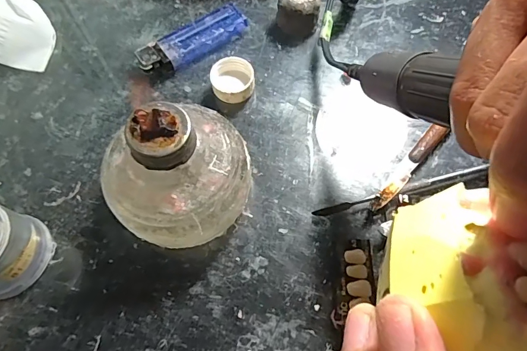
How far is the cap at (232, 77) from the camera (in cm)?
27.3
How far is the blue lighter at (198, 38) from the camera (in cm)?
28.7
